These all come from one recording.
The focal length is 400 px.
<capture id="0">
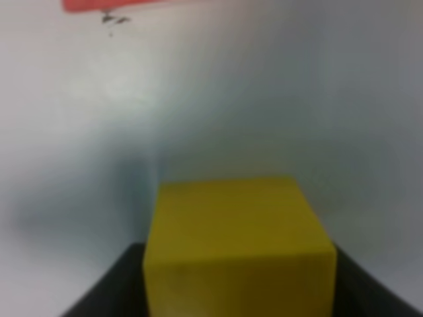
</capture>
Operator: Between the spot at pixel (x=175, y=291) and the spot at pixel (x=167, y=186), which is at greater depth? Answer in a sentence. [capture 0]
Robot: It's the spot at pixel (x=167, y=186).
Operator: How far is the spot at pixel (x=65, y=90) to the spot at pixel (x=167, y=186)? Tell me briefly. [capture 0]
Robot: Around 3.8 centimeters.
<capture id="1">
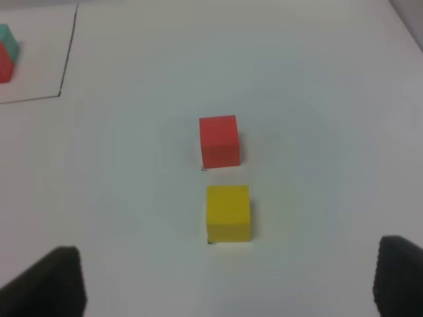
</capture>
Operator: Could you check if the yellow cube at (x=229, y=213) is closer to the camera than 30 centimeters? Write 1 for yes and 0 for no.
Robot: 0
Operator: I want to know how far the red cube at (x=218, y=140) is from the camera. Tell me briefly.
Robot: Looks like 40.7 centimeters.
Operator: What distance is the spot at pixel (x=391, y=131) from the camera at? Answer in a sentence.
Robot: The spot at pixel (x=391, y=131) sits about 45.3 centimeters away.
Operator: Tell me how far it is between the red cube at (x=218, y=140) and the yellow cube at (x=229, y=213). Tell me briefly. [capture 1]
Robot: roughly 8.4 centimeters
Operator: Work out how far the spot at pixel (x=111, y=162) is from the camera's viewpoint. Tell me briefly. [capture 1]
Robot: Approximately 44.9 centimeters.
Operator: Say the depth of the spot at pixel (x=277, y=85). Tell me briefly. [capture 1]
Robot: 51.1 centimeters.
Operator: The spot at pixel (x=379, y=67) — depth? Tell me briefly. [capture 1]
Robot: Somewhere near 52.0 centimeters.
